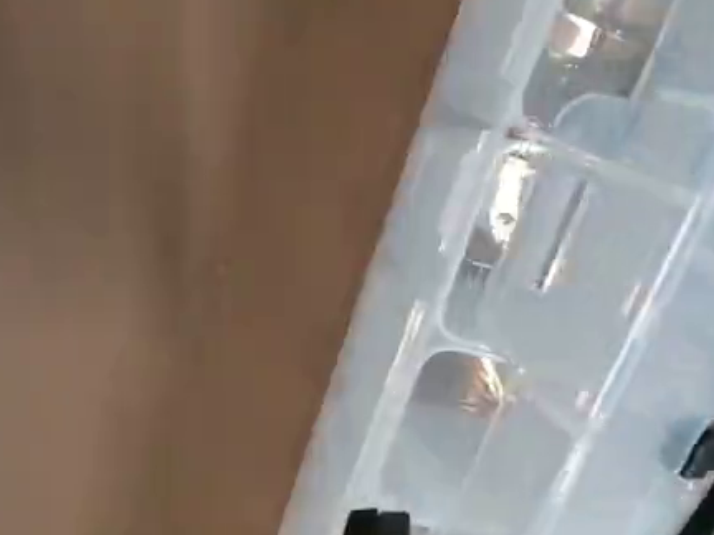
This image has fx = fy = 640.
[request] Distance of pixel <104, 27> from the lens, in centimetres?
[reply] 23.1 cm
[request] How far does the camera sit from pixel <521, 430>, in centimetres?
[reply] 28.2 cm
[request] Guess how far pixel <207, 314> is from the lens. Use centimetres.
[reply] 26.3 cm
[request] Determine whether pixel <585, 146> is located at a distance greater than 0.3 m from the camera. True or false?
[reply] false
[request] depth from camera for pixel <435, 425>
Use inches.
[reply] 10.9 in
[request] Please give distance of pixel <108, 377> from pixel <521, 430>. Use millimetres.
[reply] 178 mm
